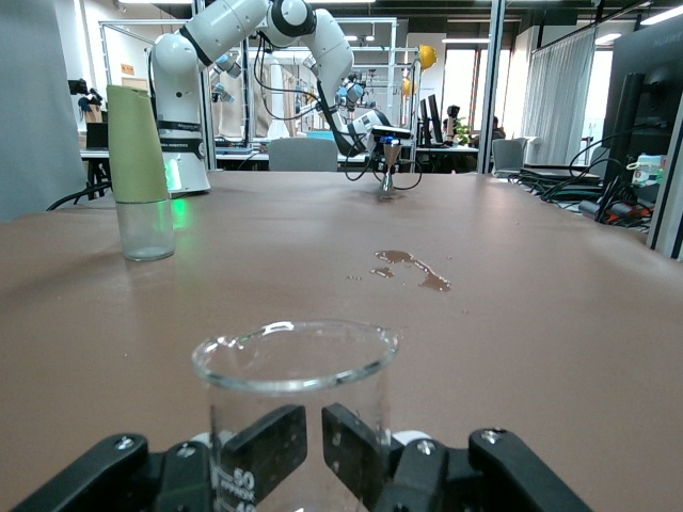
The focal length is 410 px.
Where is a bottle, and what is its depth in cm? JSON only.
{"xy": [140, 176], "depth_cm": 55.5}
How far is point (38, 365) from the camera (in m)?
0.34
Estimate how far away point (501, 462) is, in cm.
9.4
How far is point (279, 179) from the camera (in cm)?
149.6
